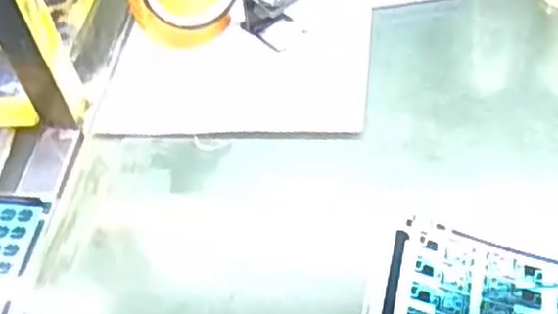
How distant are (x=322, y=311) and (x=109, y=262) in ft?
0.51

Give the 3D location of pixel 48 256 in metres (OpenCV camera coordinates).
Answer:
(-0.161, 0.070, 0.536)

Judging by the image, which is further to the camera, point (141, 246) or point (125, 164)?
point (125, 164)

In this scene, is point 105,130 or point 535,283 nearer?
point 535,283

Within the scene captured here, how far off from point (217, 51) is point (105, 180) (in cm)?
15.5

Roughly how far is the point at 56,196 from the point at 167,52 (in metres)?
0.17

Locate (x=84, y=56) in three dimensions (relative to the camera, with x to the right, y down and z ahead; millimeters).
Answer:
(-168, -87, 660)

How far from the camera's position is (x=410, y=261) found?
0.44 metres

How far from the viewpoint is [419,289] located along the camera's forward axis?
1.417 feet

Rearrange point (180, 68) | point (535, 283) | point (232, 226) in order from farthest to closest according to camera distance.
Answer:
1. point (180, 68)
2. point (232, 226)
3. point (535, 283)

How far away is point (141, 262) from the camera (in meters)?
0.52

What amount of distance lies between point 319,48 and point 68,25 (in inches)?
9.20

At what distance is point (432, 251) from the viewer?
1.457 feet

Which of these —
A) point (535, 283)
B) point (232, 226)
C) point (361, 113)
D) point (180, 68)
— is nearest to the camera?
point (535, 283)

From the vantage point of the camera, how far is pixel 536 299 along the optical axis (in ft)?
1.46

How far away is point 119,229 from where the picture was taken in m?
0.55

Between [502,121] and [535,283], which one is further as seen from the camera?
[502,121]

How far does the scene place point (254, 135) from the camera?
1.940 ft

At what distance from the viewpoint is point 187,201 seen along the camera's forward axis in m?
0.55

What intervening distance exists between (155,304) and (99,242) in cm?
7.7

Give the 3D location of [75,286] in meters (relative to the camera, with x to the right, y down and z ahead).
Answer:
(-0.137, 0.088, 0.517)

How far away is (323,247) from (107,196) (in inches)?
6.78

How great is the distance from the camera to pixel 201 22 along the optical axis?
24.55 inches
